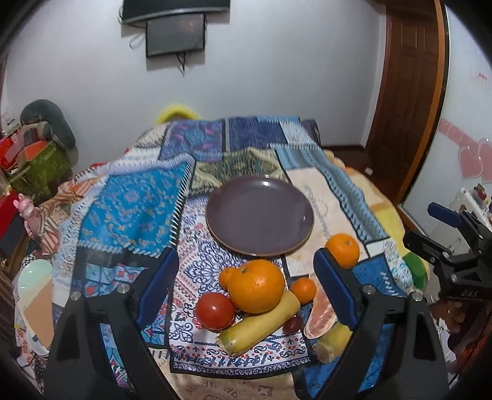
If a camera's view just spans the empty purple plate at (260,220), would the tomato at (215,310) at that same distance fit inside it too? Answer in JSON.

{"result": "yes"}

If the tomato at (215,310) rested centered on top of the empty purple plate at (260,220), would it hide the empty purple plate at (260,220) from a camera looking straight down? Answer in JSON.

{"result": "no"}

